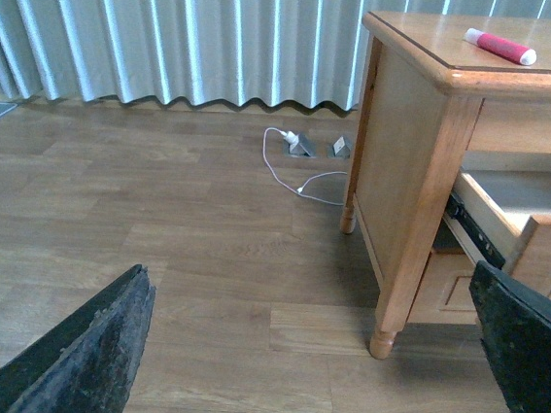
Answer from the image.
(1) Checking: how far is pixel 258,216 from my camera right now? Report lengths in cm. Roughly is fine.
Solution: 108cm
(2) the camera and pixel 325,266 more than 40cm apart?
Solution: Yes
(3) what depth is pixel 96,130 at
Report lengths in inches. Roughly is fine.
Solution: 61in
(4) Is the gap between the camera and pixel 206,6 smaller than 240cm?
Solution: Yes
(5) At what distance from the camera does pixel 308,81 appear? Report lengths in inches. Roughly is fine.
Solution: 66in
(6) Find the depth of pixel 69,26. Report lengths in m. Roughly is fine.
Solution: 1.51m
